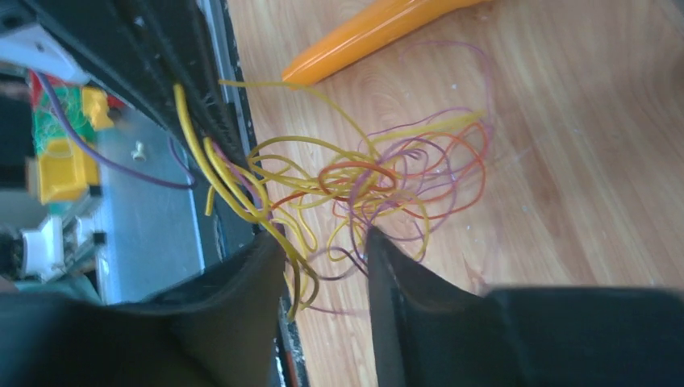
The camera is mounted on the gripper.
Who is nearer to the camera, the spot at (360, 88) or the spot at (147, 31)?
the spot at (147, 31)
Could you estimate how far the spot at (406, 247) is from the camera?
288 millimetres
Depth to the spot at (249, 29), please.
438 millimetres
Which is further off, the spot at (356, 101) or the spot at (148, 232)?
the spot at (148, 232)
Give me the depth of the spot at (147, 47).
93 millimetres
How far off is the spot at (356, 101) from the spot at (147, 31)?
247 millimetres
